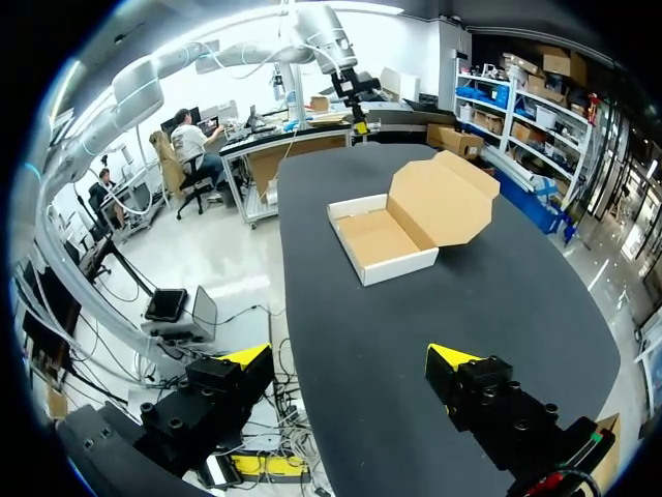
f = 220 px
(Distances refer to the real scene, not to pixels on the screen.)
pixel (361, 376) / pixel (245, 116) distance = 3341 mm.
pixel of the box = (398, 222)
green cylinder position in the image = Can't see any green cylinder.
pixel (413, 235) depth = 421 mm.
